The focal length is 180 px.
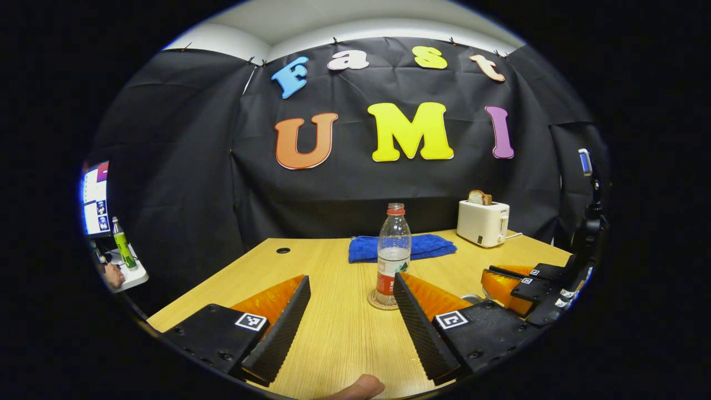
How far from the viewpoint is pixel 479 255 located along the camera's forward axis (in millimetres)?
421

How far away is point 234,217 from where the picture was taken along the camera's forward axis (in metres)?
0.736

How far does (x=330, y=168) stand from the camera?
702 mm

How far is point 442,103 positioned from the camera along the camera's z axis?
612 millimetres

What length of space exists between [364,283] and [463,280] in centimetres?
23.5

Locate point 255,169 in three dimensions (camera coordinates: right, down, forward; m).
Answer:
(-0.460, -0.179, 0.737)

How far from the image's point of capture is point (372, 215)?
700mm

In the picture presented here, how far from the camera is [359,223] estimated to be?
0.718 meters

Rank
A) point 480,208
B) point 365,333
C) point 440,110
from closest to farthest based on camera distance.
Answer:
point 365,333 < point 480,208 < point 440,110

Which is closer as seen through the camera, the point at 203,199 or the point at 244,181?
the point at 203,199

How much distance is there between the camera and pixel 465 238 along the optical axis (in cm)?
56.8

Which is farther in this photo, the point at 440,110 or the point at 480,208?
the point at 440,110

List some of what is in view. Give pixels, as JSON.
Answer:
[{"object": "water bottle", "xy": [393, 253]}]

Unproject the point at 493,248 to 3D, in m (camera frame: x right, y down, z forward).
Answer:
(0.468, 0.172, 0.439)

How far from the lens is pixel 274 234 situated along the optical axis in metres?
0.785

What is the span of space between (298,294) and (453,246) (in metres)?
0.518

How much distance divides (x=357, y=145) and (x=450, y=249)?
0.550m

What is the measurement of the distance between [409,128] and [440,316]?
0.724m
